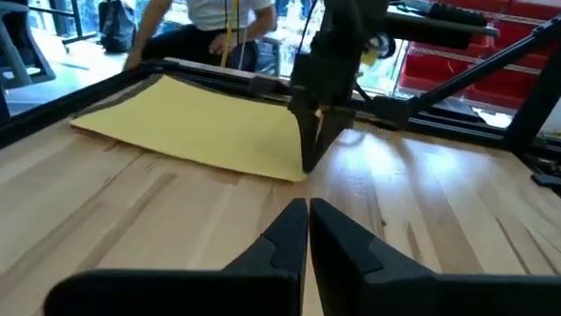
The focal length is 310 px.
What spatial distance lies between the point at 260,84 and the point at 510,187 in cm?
39.7

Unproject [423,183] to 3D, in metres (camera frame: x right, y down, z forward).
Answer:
(0.198, 0.035, 0.426)

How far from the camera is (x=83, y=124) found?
0.424 meters

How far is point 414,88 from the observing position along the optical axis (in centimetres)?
269.2

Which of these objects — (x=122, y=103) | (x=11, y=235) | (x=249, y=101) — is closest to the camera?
(x=11, y=235)

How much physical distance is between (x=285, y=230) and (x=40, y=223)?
0.953 feet

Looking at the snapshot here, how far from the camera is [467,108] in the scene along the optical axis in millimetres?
668

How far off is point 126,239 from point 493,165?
54.9 centimetres

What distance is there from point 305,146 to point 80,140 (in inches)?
11.36

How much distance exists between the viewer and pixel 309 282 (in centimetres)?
25.7

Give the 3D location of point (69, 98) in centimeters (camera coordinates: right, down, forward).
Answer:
(-31.7, -8.9, 45.9)

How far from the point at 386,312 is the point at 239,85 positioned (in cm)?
60.7

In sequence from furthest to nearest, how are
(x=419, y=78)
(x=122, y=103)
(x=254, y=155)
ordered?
1. (x=419, y=78)
2. (x=122, y=103)
3. (x=254, y=155)

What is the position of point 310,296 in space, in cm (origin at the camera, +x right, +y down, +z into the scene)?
(2.4, 11.1, 24.6)

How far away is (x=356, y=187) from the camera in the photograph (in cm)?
39.2

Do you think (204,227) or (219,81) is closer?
(204,227)

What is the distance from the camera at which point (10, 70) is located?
1.447m

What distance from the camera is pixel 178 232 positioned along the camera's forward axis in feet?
0.930

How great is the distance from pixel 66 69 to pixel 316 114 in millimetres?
3129

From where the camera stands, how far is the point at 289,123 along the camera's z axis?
20.85 inches

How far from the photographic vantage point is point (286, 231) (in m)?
0.074

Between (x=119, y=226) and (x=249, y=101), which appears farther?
(x=249, y=101)

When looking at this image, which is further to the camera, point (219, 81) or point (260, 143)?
point (219, 81)
